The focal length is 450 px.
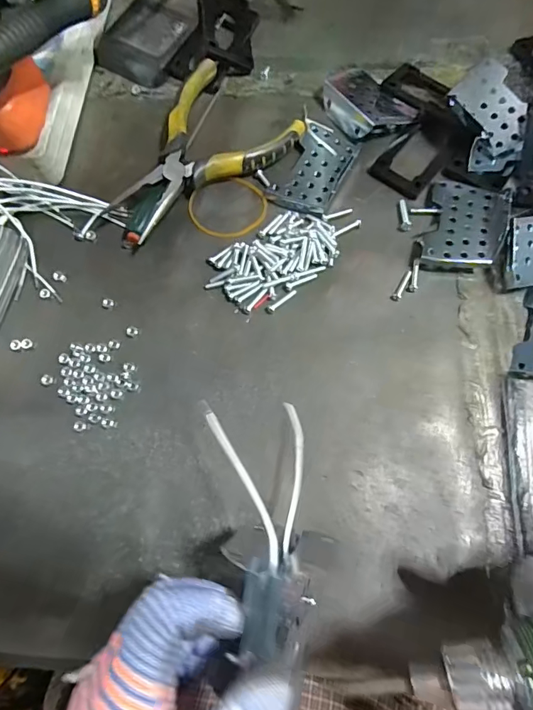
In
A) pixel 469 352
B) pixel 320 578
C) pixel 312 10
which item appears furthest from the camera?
pixel 312 10

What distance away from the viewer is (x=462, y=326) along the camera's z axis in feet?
0.977

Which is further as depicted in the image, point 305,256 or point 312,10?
point 312,10

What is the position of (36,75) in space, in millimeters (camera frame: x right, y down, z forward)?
(-156, -189, 307)

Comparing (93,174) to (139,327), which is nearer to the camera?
(139,327)

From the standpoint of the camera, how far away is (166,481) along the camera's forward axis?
0.276 metres

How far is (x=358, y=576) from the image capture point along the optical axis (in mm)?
258

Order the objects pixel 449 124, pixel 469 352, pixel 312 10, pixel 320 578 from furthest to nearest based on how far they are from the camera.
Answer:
pixel 312 10
pixel 449 124
pixel 469 352
pixel 320 578

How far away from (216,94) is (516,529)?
374 mm

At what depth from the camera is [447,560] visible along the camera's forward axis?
0.849 ft

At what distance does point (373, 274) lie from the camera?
31.2 centimetres

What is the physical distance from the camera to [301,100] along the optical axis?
14.24 inches

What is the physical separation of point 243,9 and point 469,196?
0.249 m

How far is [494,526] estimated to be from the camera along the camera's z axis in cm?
26.2

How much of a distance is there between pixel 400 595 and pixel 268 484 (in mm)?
94

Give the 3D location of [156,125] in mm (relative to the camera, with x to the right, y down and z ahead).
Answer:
(-87, -182, 360)

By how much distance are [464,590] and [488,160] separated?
11.11 inches

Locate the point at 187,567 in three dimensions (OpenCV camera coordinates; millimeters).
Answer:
(-45, 122, 261)

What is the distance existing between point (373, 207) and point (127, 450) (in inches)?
9.38

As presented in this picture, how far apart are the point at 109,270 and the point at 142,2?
24.5cm

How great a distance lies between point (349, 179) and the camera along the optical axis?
0.337 metres

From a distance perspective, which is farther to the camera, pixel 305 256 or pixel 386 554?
pixel 305 256

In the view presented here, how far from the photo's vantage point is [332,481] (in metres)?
0.272
